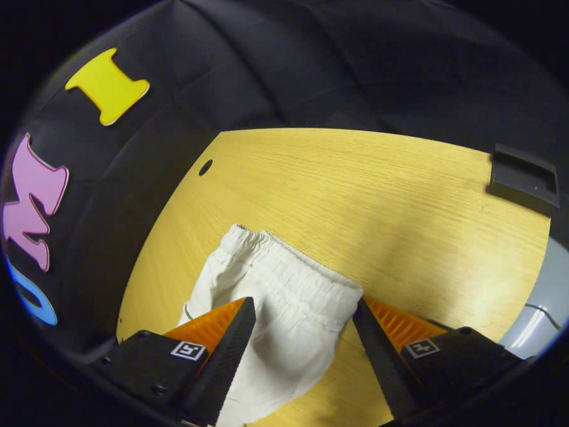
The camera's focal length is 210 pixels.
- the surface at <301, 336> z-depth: 14 cm
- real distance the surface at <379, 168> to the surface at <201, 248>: 31 cm
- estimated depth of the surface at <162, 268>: 38 cm
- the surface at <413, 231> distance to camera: 15 cm
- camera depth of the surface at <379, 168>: 21 cm
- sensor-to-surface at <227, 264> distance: 19 cm
